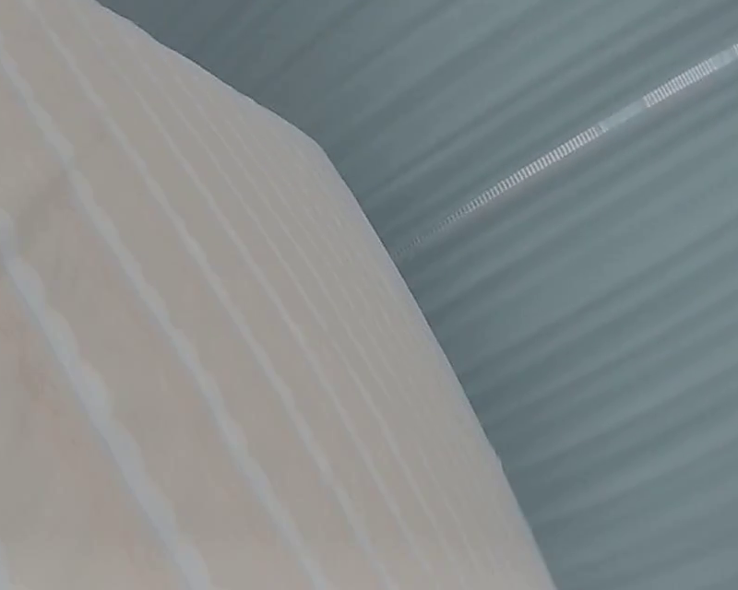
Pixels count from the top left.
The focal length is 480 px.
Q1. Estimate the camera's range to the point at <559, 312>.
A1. The depth is 56.1 in.

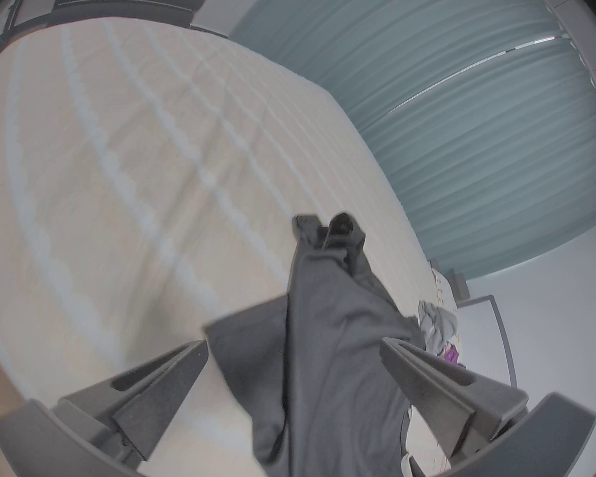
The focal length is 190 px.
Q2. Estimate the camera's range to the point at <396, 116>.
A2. The depth is 45.9 in.

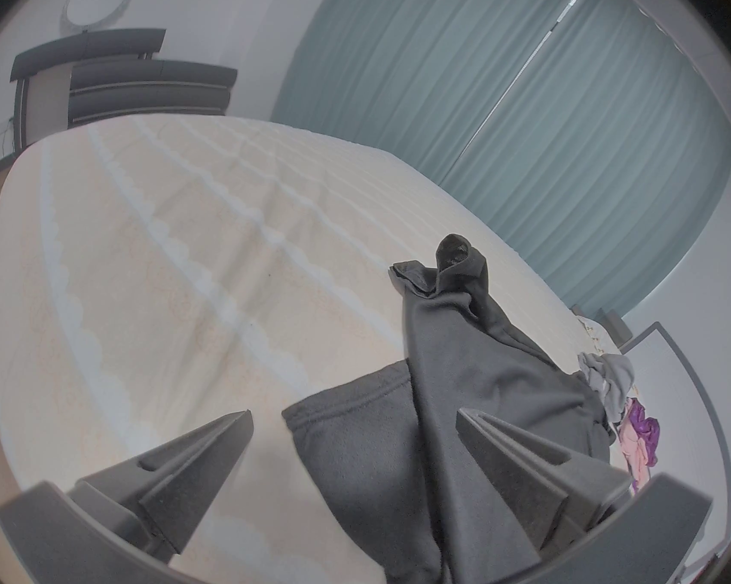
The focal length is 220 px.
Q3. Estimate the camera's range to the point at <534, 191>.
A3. The depth is 45.1 in.

